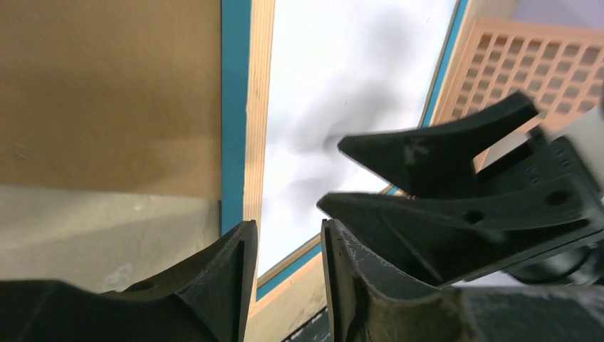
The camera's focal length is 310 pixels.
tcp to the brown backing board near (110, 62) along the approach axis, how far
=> 30 millimeters
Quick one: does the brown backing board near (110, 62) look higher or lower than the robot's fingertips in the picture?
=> Higher
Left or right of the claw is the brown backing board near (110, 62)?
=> Left
